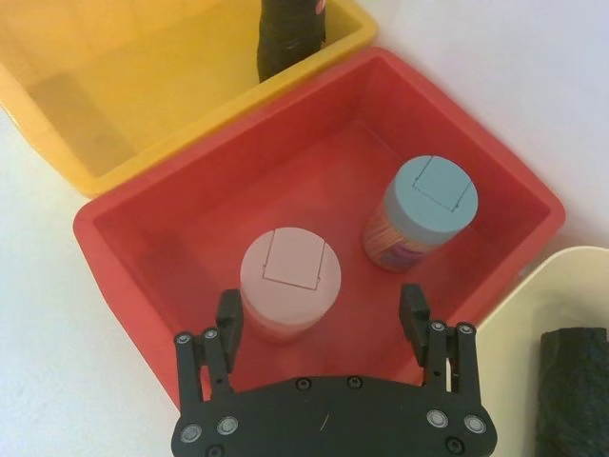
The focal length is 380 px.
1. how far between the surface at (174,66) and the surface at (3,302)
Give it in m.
about 0.225 m
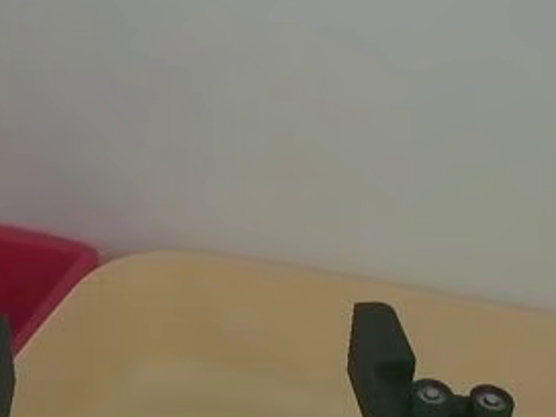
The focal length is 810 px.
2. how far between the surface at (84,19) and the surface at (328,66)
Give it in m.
about 0.126 m
